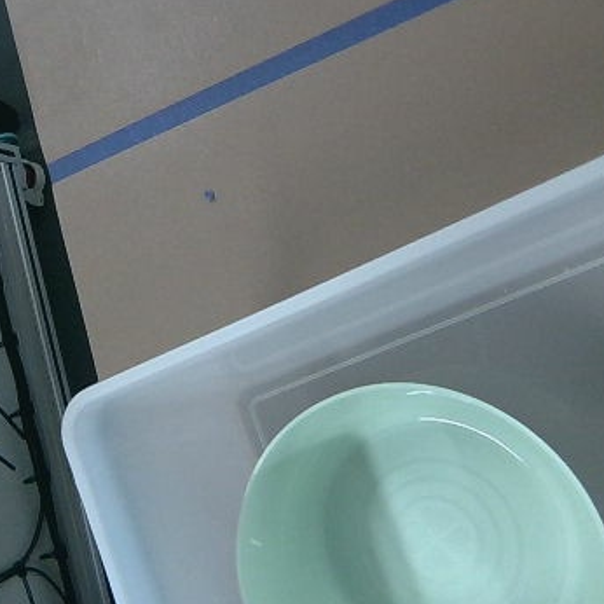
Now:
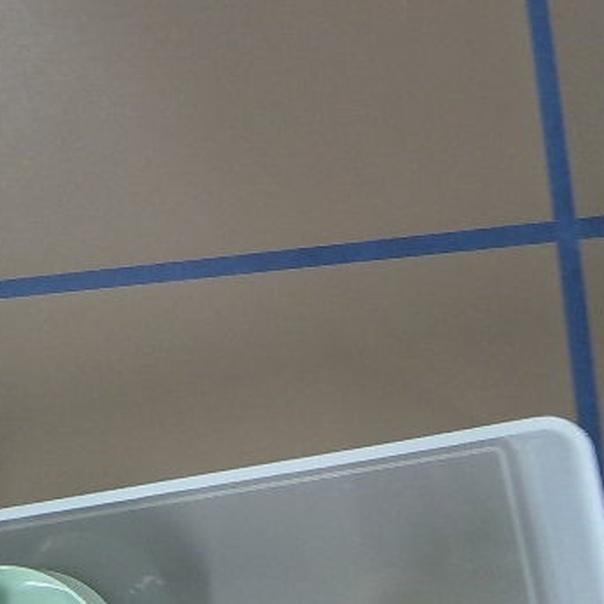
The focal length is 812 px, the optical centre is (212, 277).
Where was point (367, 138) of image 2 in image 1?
out of view
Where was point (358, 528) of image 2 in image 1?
out of view
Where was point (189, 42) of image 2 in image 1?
out of view
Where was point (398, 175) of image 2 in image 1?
out of view
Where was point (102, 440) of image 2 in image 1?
[445, 222]
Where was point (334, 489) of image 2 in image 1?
out of view
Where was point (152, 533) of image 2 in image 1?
[553, 324]
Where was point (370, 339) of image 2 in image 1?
out of view
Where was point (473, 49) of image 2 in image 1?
out of view
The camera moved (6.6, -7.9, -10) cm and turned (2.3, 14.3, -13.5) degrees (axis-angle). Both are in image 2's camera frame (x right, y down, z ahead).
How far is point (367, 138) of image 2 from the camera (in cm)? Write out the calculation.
In image 1: out of view, so can't triangulate
Depth by eye: about 40.4 cm
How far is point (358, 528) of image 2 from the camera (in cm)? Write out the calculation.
In image 1: out of view, so can't triangulate
Depth by eye: about 37.8 cm
